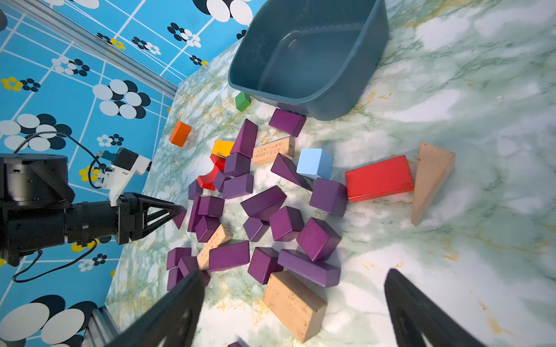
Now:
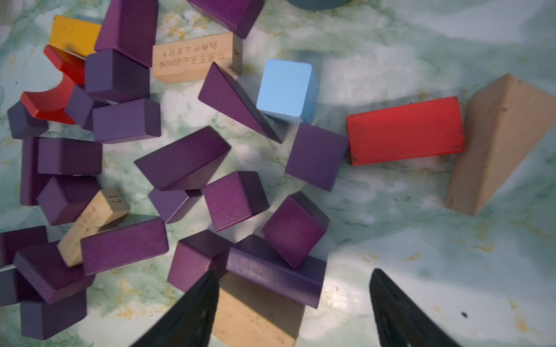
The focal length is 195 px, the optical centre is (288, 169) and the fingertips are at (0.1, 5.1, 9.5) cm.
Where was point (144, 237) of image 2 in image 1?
[238, 251]
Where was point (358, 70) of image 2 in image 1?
[355, 147]
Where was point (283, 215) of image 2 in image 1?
[307, 229]
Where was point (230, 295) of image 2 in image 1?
[278, 280]
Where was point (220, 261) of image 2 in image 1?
[274, 259]
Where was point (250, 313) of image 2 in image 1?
[288, 291]
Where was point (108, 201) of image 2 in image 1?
[223, 230]
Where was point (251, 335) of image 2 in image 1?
[288, 306]
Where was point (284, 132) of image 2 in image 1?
[312, 185]
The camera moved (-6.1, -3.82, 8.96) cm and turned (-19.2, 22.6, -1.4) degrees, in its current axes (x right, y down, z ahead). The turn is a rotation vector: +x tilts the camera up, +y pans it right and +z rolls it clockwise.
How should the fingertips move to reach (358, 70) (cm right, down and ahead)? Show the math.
In image 1: (355, 147)
Lens distortion: small
With the camera's turn undone = (355, 147) rotated by (19.2, -22.6, 1.4) degrees = (279, 79)
Parallax in x = 279 - 358 = -79 px
Pixels from centre = 279 - 288 = -9 px
Depth = (focal length × move right - pixels from centre × move ahead) / parallax = (195 × (-6.1) - (-9) × 8.96) / (-79) = (-1189.5 - (-80.64)) / (-79) = -1108.86 / (-79) = 14.0 cm
Right of the camera ≈ 5.1 cm
Down from the camera ≈ -6.7 cm
From the fingertips = (right, down, depth) - fingertips = (5.1, -6.7, 14.0) - (0.1, 5.1, 9.5) = (5.0, -11.8, 4.5) cm
Would the fingertips close on that exact spot? no
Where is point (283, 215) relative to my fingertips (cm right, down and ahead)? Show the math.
In image 1: (307, 229)
Lens distortion: small
With the camera's turn undone = (307, 229) rotated by (19.2, -22.6, 1.4) degrees = (228, 162)
Parallax in x = 228 - 283 = -55 px
Pixels from centre = 228 - 288 = -60 px
Depth = (focal length × move right - pixels from centre × move ahead) / parallax = (195 × (-6.1) - (-60) × 8.96) / (-55) = (-1189.5 - (-537.6)) / (-55) = -651.9 / (-55) = 11.9 cm
Right of the camera ≈ -0.3 cm
Down from the camera ≈ 2.6 cm
From the fingertips = (right, down, depth) - fingertips = (-0.3, 2.6, 11.9) - (0.1, 5.1, 9.5) = (-0.4, -2.5, 2.4) cm
Would the fingertips close on that exact spot? no
